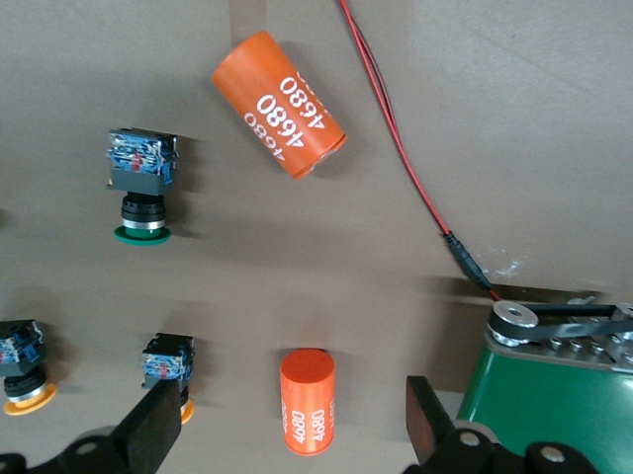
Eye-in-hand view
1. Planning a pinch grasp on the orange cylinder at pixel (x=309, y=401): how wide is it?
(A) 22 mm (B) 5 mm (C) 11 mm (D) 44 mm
D
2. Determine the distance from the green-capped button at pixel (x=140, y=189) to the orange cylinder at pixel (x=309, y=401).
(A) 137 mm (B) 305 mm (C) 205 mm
C
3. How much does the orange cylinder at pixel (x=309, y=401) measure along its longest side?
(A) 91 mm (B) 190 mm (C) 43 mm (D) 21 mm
A
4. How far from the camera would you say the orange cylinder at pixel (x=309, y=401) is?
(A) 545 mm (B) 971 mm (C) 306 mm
C
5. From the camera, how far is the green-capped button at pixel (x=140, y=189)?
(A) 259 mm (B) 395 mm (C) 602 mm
A
